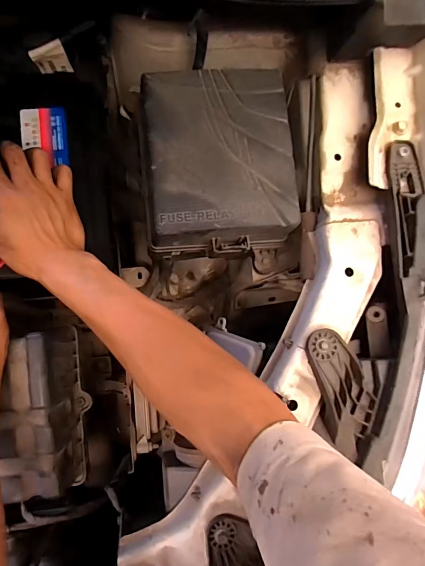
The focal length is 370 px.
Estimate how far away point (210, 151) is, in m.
0.383
